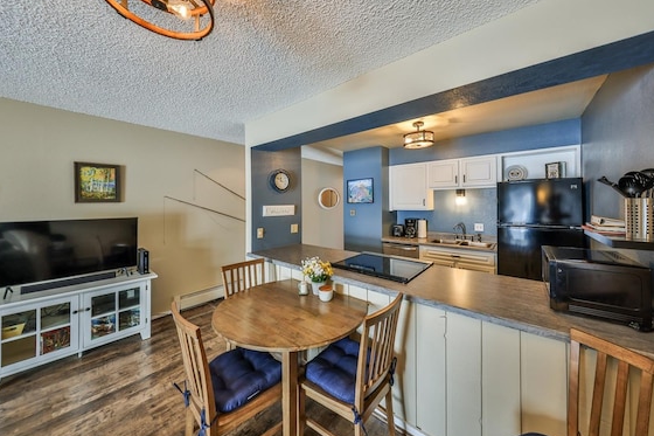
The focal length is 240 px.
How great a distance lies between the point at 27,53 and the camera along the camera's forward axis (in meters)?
1.53

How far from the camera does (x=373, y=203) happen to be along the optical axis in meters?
4.14

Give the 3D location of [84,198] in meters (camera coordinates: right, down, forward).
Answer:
(-2.61, -0.22, 2.64)

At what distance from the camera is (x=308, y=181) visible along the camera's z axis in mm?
4969

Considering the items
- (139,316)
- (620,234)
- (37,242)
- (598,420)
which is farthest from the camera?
(139,316)

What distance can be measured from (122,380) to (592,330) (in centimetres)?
322

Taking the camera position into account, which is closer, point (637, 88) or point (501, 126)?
point (637, 88)

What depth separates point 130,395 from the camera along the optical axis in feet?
6.43

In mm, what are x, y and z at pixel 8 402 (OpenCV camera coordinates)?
(-2407, 1392, 1909)

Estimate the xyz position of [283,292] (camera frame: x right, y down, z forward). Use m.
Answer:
(-0.35, 0.60, 1.96)

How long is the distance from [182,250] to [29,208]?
1429 millimetres

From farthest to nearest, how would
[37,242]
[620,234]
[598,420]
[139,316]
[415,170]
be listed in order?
[415,170]
[139,316]
[37,242]
[620,234]
[598,420]

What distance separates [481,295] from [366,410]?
2.98 feet

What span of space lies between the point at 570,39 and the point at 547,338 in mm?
1381

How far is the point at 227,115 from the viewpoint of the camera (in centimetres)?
262

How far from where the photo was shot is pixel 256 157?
2942 millimetres

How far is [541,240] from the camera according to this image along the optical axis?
2.56 meters

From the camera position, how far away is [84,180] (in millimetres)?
2631

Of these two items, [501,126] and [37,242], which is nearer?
[37,242]

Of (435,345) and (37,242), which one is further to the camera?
(37,242)

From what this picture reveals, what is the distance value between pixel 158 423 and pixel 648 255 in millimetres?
3069

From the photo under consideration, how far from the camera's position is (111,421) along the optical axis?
1731 mm

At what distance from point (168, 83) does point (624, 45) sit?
2729 millimetres
